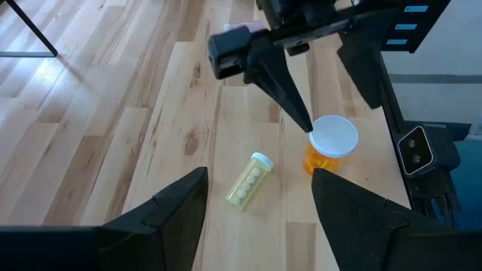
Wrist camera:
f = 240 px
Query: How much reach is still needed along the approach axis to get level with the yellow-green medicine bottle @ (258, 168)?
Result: Approximately 0.164 m
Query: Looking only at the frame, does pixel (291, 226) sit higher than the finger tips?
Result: No
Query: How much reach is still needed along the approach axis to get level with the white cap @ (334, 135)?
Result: Approximately 0.123 m
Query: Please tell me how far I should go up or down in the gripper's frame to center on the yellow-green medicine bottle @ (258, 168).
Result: Down 0.079 m
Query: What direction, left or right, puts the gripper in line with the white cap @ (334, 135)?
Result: Right
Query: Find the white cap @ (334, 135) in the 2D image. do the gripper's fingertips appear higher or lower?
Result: Lower
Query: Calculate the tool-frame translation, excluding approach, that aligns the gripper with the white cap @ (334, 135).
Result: Right 0.077 m; down 0.023 m
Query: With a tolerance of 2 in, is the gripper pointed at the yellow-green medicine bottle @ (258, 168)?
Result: No
